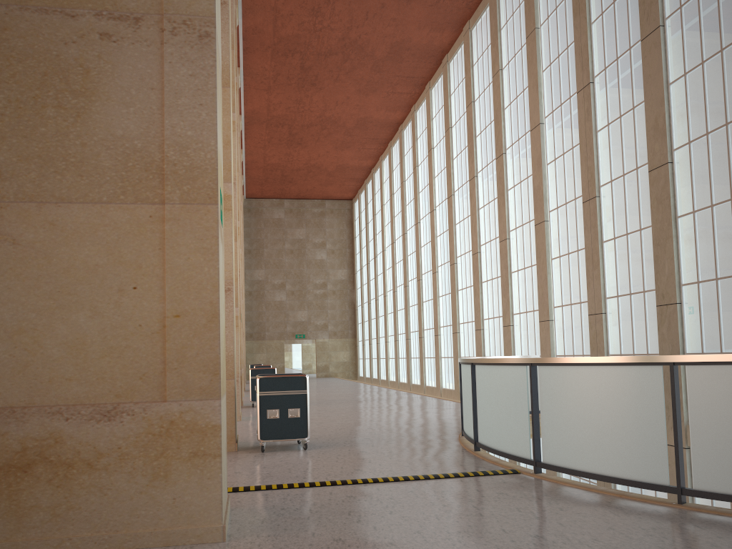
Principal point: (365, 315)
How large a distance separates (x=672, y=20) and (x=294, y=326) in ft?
157

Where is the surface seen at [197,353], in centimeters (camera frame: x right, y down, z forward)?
(-176, 39, 660)

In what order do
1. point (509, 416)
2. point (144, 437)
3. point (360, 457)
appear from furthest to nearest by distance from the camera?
point (360, 457) → point (509, 416) → point (144, 437)

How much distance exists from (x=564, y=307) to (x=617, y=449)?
44.8 ft

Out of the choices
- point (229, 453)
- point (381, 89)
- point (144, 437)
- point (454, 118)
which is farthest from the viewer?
point (381, 89)

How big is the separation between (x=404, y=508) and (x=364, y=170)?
4717 centimetres

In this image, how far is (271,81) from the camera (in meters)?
35.3

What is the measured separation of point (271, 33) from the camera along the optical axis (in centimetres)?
3005

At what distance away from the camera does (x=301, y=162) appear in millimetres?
49987

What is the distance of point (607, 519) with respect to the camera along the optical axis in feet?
22.8

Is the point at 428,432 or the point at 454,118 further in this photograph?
the point at 454,118

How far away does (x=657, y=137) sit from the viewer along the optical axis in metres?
16.1

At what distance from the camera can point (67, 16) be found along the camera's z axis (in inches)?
261

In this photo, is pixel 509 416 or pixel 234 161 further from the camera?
pixel 234 161

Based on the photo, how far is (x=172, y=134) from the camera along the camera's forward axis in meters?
6.71

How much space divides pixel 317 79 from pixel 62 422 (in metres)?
32.2

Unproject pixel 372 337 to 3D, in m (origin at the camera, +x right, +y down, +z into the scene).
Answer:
(0.52, 1.81, 54.22)

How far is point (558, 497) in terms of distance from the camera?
8.03 meters

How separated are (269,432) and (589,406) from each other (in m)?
6.57

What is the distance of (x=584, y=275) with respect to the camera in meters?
19.9

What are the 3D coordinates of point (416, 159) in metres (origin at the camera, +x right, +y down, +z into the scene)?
(3.09, -9.63, 38.83)

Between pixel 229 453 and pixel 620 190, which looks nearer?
pixel 229 453

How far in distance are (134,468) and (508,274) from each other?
20.9 metres
